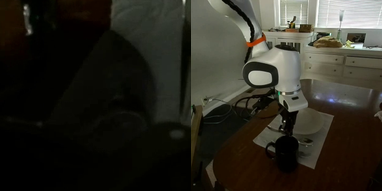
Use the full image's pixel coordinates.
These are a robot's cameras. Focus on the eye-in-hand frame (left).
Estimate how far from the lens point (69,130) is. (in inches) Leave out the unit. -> 4.8
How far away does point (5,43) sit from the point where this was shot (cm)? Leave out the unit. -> 21.7
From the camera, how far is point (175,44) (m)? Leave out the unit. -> 0.206
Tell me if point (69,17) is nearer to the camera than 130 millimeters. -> Nope.
